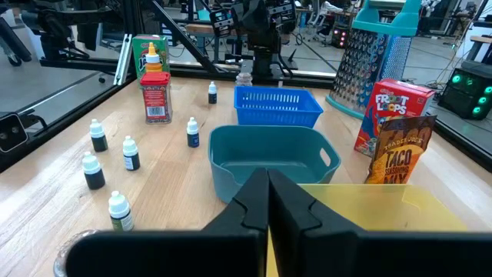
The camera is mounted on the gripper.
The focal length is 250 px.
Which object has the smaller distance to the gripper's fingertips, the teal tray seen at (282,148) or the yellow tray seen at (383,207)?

the yellow tray

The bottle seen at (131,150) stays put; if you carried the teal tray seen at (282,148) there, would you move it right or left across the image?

left

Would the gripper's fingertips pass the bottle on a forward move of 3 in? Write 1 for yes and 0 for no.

0

